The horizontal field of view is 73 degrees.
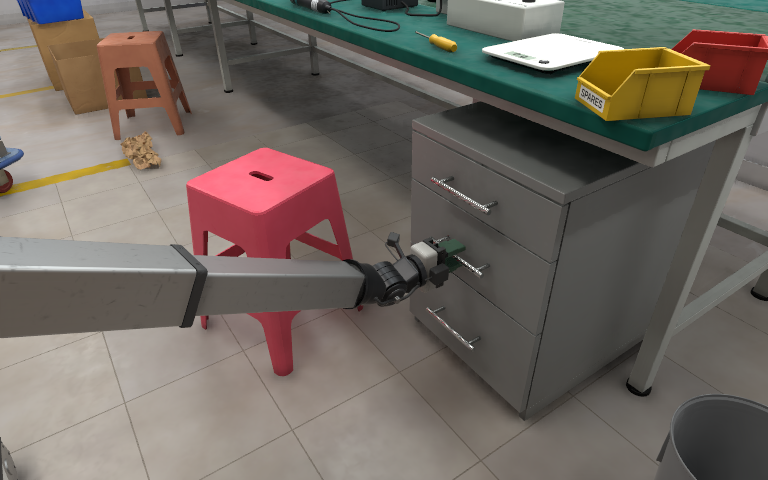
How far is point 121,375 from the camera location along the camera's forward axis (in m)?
1.319

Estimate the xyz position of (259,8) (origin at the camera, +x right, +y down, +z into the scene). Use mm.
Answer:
(-382, -711, 1587)

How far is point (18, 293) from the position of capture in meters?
0.527

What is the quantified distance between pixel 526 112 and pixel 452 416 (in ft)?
2.316

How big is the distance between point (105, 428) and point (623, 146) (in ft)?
4.013

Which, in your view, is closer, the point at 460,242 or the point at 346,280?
the point at 346,280

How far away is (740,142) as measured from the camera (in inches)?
34.56

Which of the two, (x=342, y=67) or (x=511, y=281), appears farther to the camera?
(x=342, y=67)

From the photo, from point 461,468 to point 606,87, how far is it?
79.8 centimetres

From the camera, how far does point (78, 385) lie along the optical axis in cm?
129.4

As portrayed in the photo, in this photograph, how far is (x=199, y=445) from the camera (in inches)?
45.16

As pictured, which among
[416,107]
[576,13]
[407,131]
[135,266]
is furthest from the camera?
[416,107]

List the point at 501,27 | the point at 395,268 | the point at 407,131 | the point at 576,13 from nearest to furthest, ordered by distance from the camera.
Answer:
the point at 395,268, the point at 501,27, the point at 576,13, the point at 407,131

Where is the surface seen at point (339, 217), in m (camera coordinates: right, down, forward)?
(-0.114, -0.058, 1.324)

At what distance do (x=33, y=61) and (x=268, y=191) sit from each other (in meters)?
3.828

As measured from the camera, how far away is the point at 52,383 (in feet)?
4.267

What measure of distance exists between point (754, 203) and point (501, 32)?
59.39 inches

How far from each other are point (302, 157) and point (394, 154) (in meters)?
0.428

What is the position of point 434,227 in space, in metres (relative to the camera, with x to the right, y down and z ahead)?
(0.117, -0.029, 1.200)

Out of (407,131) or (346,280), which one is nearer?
(346,280)

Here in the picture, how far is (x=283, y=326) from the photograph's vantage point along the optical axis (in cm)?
125.1

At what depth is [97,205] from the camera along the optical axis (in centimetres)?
205.3

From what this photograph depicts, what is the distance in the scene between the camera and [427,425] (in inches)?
46.51
